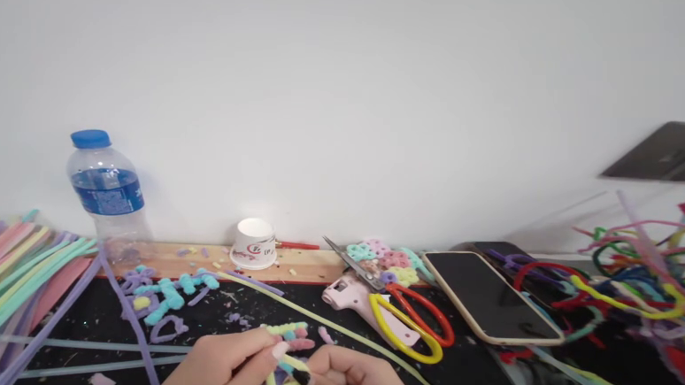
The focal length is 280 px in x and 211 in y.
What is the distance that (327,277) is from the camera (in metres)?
0.392

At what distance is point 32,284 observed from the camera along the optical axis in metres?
0.212

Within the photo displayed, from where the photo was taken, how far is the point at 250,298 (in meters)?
0.314

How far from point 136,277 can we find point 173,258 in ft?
0.210

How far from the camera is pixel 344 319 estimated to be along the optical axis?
1.078ft

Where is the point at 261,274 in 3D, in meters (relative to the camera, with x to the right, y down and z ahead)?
(-0.109, 0.151, 0.359)

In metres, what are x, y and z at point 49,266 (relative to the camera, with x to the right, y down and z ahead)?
(-0.335, 0.113, 0.239)

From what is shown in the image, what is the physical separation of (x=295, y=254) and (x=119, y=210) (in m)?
0.260

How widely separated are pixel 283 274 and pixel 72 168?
0.981 feet

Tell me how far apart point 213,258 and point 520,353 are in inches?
14.87

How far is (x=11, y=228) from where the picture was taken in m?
0.247

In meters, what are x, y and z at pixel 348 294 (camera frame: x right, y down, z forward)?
(0.006, 0.165, 0.342)

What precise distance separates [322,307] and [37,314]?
0.322m

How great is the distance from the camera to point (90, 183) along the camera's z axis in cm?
25.4

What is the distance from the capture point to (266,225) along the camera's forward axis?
14.34 inches

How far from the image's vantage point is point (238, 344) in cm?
18.7

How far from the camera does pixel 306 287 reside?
0.360 m

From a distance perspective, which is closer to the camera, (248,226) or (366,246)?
(248,226)

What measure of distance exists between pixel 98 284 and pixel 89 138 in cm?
23.0
